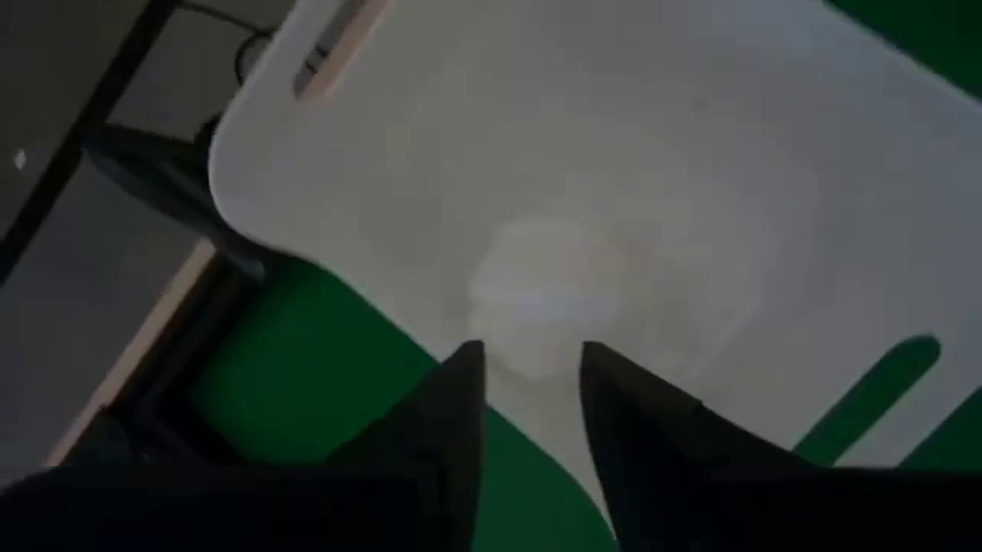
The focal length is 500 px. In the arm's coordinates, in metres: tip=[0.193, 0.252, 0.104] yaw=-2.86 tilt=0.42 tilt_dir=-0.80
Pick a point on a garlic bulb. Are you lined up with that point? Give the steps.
Garlic bulb: pixel (537, 292)
Going straight down, the gripper lands at: (569, 332)
Offset right in the picture ≈ -0.013 m
Offset up in the picture ≈ 0.017 m
Picture right, in the arm's axes = (cos(yaw), sin(yaw)) = (cos(-2.86), sin(-2.86)) = (-0.961, -0.278)
Picture up, in the arm's axes = (-sin(yaw), cos(yaw)) = (0.278, -0.961)
Move = offset right * picture right + offset up * picture up = -0.013 * (-0.961, -0.278) + 0.017 * (0.278, -0.961) = (0.017, -0.013) m
Goal = tip + move = (0.193, 0.252) + (0.017, -0.013) = (0.210, 0.239) m
Length of the move = sqrt(0.017^2 + (-0.013)^2) = 0.021 m
Lined up (within 0.02 m)? 0.021 >= 0.02, so no
